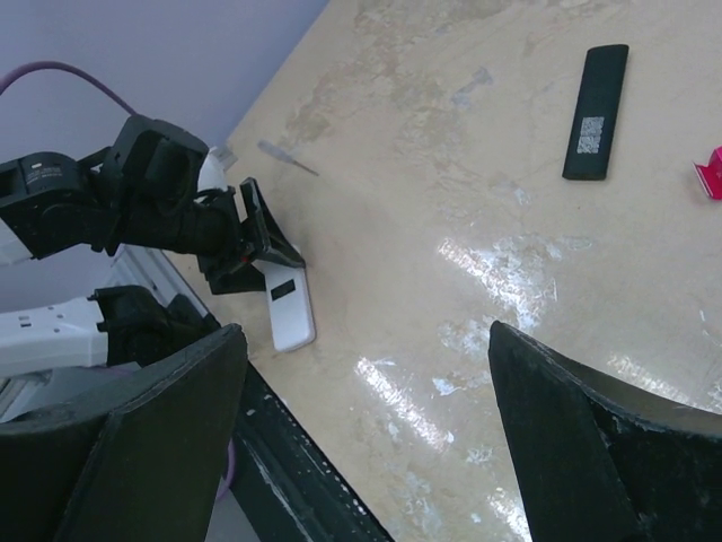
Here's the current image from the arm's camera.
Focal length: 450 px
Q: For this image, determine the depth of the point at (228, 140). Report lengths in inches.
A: Roughly 29.0 inches
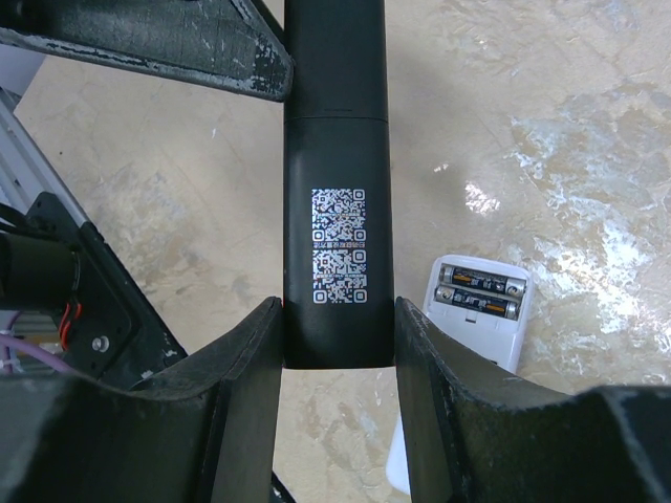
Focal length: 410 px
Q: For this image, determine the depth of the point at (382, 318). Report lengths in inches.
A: Roughly 5.6 inches
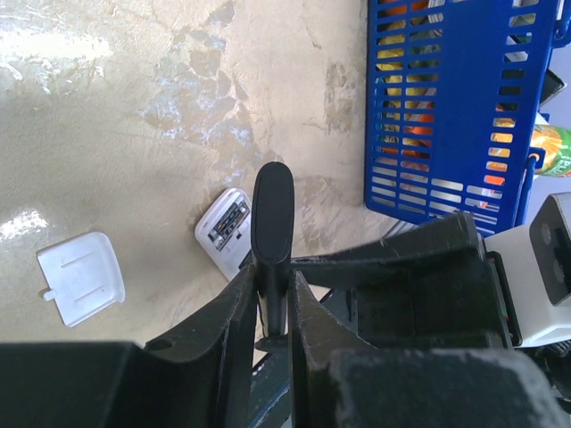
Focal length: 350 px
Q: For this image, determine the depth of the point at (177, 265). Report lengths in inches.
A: Roughly 10.2 inches
